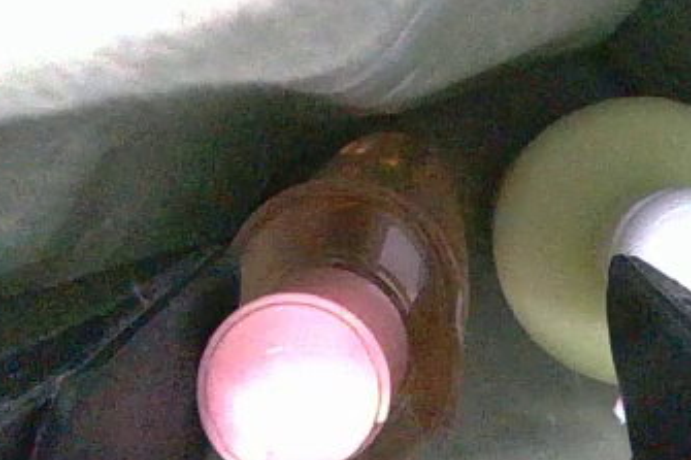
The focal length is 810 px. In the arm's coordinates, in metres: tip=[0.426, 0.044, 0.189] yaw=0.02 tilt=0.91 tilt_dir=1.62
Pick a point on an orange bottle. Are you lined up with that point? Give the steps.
Orange bottle: pixel (333, 374)
Spot straight below the gripper: (435, 270)
Error right in the image ≈ -0.012 m
Error up in the image ≈ -0.011 m
Image right, in the arm's axes = (cos(yaw), sin(yaw)) = (cos(0.02), sin(0.02)) = (1.000, 0.020)
Image up, in the arm's axes = (-sin(yaw), cos(yaw)) = (-0.020, 1.000)
Move = error right × image right + error up × image up = -0.012 × (1.000, 0.020) + (-0.011) × (-0.020, 1.000) = (-0.012, -0.011) m
New position = tip + move = (0.426, 0.044) + (-0.012, -0.011) = (0.414, 0.033) m
Distance to move = √((-0.012)² + (-0.011)²) = 0.016 m
Lined up (within 0.02 m)? 0.016 < 0.02, so yes
